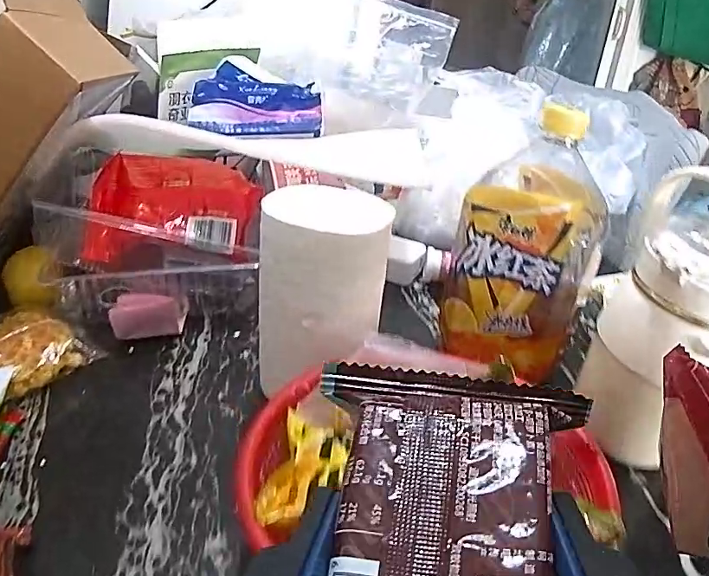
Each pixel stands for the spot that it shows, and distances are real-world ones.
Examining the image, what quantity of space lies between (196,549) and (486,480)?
200 millimetres

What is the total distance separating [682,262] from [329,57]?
47.7 centimetres

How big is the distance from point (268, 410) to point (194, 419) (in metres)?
0.094

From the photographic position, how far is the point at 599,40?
1.728 m

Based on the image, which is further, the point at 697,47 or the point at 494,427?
the point at 697,47

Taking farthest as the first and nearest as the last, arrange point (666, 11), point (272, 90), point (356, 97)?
point (666, 11) > point (356, 97) > point (272, 90)

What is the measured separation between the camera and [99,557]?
0.226 meters

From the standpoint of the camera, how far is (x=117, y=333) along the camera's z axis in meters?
0.374

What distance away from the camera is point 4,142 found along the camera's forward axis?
29.5cm

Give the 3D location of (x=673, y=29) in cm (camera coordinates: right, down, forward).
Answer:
(107.9, -98.9, 150.5)

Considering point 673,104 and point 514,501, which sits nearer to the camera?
point 514,501

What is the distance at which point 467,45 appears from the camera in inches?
121.80

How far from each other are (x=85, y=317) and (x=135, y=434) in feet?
0.414

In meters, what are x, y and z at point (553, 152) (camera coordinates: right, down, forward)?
(0.124, -0.091, 0.318)

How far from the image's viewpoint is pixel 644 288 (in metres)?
0.274

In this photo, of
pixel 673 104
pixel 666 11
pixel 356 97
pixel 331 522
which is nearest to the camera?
pixel 331 522

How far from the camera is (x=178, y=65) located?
1.819 ft

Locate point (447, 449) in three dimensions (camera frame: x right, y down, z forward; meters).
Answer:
(0.019, 0.034, 0.106)

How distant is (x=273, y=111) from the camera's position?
53.1cm

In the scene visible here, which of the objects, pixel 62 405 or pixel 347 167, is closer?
pixel 62 405

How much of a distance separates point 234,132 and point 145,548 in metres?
0.411

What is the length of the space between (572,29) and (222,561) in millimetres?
2233

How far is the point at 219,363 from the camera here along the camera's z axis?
37.1 centimetres
